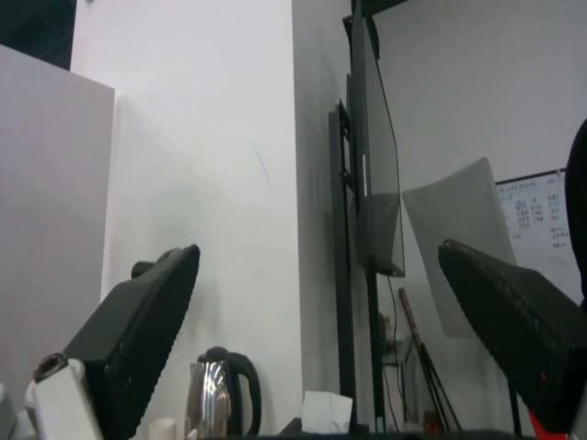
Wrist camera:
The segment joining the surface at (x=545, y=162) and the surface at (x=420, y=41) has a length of 3.8 ft.
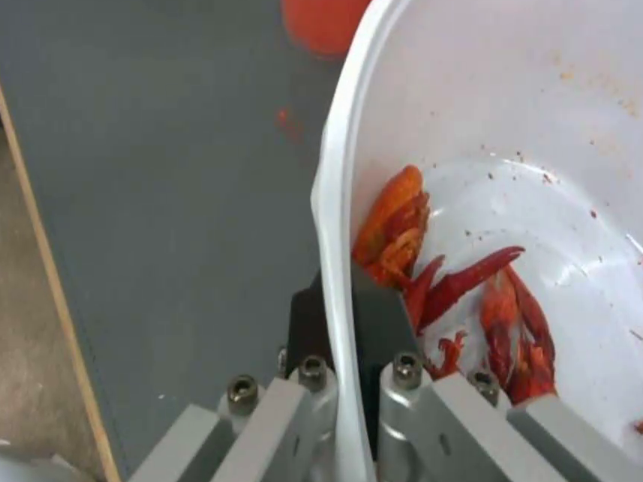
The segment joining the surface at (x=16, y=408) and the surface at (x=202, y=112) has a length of 3.1 ft.
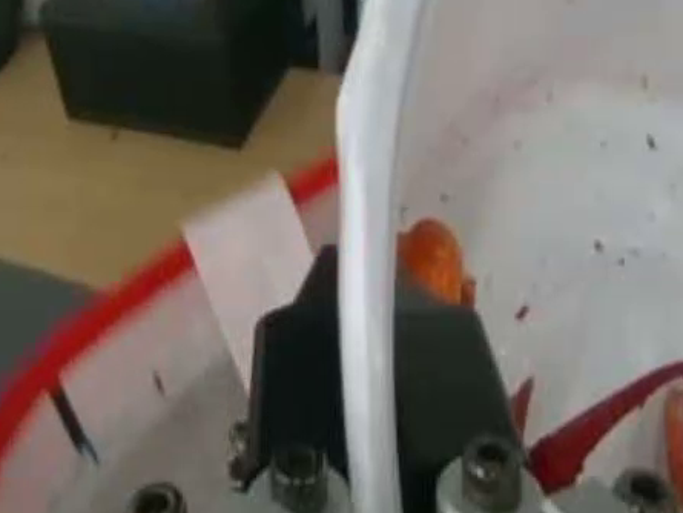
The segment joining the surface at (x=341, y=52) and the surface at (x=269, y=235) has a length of 3.2 ft.
